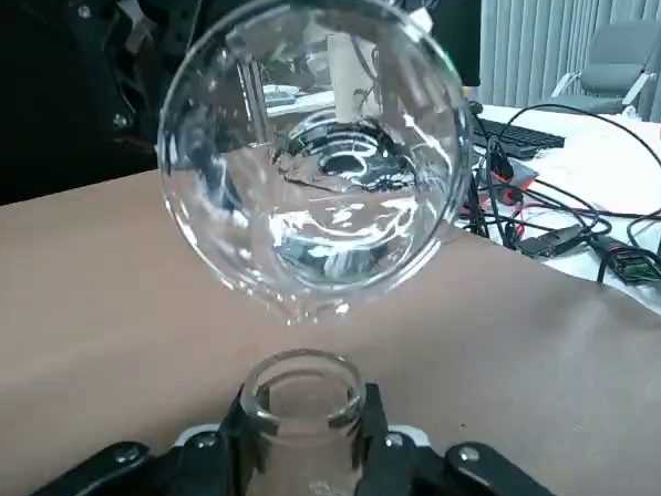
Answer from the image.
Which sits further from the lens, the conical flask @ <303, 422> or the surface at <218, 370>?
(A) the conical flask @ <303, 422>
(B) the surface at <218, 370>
B
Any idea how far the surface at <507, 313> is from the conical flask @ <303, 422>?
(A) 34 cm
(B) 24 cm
A
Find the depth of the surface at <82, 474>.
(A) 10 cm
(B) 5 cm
A
